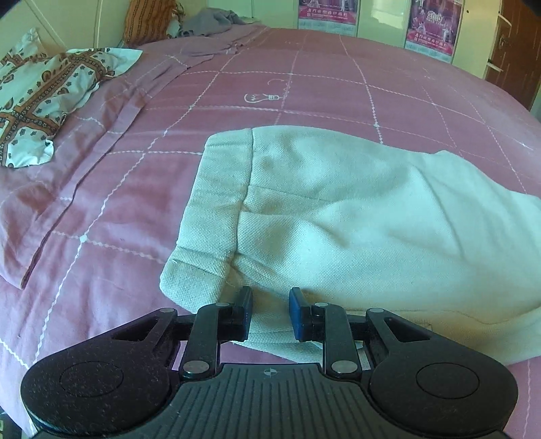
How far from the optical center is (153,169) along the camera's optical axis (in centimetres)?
26.9

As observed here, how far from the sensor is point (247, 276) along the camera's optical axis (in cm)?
15.1

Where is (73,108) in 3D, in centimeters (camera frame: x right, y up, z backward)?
(-34.9, 22.3, -30.3)

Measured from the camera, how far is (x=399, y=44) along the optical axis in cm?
121.6

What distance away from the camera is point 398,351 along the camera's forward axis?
0.207ft

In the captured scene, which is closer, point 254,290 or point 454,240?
point 254,290

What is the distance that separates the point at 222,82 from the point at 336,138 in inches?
12.40

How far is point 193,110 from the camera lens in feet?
1.18

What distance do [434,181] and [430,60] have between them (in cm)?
103.6

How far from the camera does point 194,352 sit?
0.07m

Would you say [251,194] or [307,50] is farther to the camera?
[307,50]

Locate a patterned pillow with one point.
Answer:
(37,98)

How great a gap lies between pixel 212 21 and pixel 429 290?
1.14 m

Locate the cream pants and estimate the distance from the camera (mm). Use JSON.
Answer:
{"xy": [355, 220], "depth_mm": 193}

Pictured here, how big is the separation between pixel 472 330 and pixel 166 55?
28.60 inches

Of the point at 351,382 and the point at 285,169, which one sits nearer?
the point at 351,382

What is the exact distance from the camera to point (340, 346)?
71 millimetres

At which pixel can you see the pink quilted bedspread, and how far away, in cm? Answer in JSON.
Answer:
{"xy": [304, 88], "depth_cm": 39.8}

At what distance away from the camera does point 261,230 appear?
0.17 meters

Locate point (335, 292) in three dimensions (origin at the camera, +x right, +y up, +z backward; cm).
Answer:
(4.0, -3.6, -15.0)
